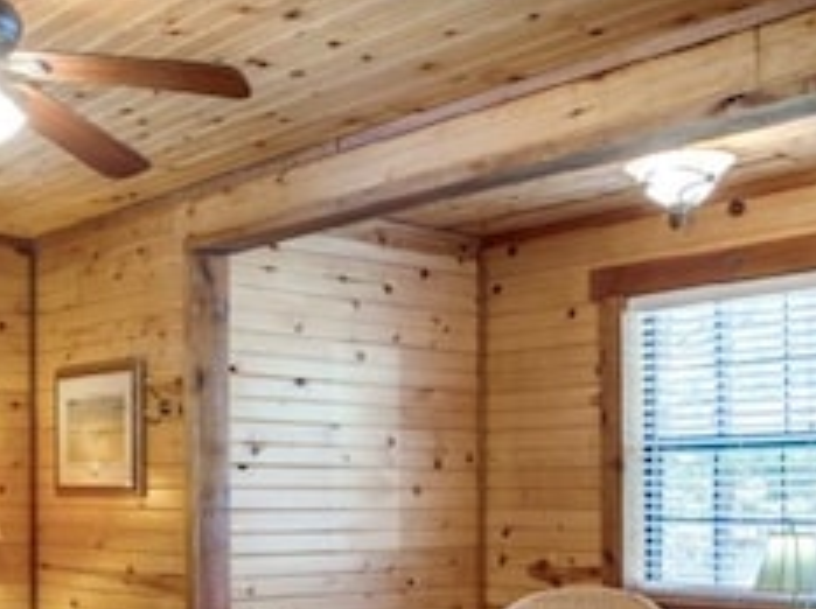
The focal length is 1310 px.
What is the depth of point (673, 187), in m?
3.93
